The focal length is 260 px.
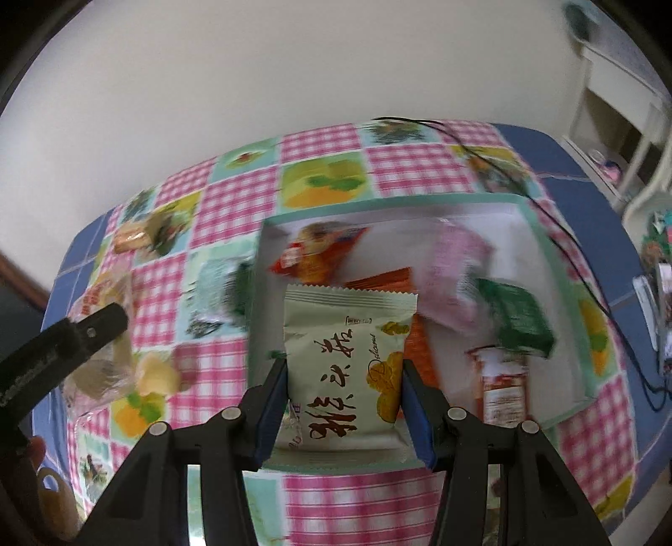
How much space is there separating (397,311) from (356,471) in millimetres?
114

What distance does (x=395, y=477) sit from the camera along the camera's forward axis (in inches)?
6.19

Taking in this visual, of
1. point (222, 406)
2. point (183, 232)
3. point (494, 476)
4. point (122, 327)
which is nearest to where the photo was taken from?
point (122, 327)

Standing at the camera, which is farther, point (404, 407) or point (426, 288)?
point (426, 288)

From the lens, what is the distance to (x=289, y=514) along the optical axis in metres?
0.149

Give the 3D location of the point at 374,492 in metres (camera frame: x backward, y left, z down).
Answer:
(-0.153, -0.025, 0.149)

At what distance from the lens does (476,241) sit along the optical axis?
0.201 m

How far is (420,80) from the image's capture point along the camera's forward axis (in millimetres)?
299

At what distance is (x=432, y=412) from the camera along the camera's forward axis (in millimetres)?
74

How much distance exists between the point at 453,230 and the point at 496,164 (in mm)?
196

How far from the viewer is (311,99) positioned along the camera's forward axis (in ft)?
1.066

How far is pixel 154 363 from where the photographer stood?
0.192 metres

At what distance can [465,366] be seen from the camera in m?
0.186

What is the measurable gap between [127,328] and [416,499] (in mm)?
231

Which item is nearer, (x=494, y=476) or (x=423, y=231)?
(x=494, y=476)

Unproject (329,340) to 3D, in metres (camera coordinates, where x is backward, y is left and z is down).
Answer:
(-0.109, 0.005, 0.019)

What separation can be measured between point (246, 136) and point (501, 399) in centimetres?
49.4

